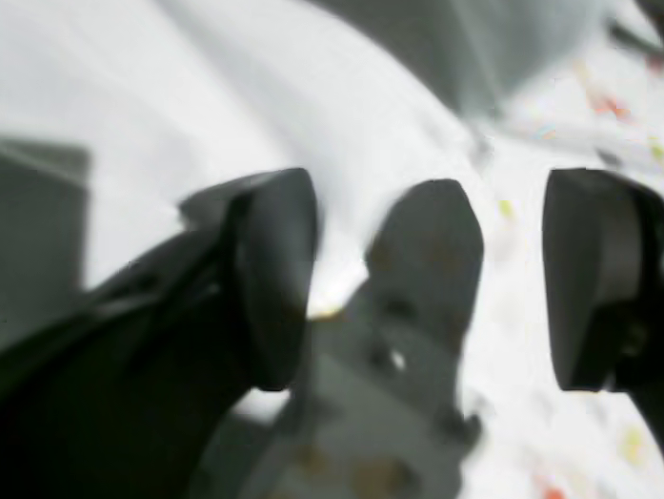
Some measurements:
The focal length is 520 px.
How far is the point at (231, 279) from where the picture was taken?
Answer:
Approximately 8.5 centimetres
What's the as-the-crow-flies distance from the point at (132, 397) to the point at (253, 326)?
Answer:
Approximately 2.1 centimetres
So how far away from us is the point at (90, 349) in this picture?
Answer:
Approximately 6.6 centimetres
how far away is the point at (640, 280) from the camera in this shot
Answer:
Approximately 7.0 centimetres
